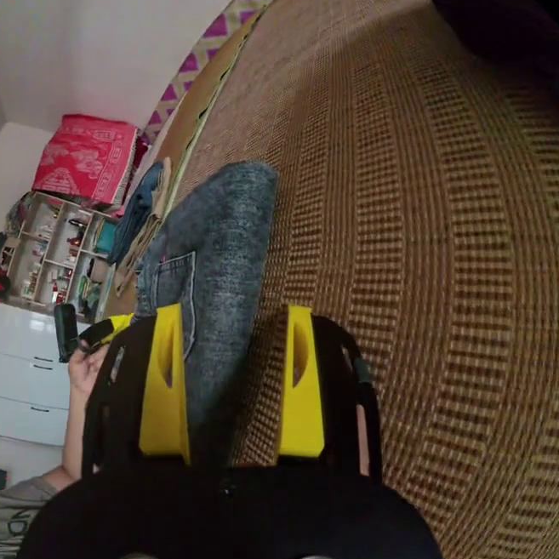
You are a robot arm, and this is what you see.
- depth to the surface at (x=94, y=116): 177 centimeters
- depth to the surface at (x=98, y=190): 189 centimeters
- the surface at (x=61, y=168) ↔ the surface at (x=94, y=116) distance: 69 centimeters
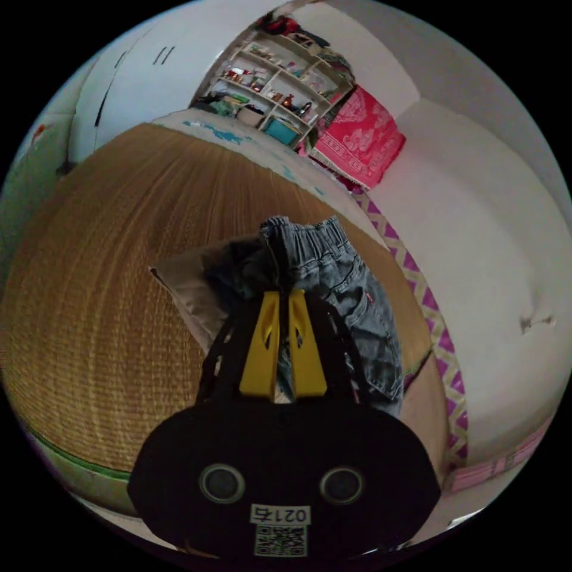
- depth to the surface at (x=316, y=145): 135 centimeters
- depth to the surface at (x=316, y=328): 8 centimeters
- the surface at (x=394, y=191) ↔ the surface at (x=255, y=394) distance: 226 centimeters
